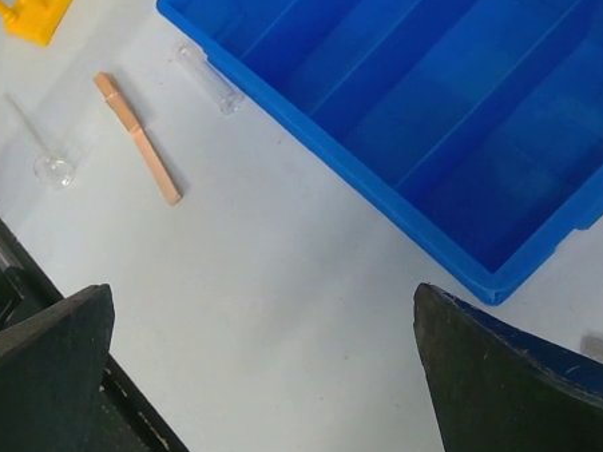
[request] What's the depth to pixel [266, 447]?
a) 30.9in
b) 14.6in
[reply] b
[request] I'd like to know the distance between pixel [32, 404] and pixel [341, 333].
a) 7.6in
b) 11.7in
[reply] b
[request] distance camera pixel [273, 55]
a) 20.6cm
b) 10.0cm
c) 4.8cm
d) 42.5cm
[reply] d
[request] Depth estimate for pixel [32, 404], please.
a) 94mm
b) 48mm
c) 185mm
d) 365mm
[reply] a
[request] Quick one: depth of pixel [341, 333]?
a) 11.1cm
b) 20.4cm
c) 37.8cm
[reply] c
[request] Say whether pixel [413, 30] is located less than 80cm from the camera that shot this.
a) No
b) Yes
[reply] b
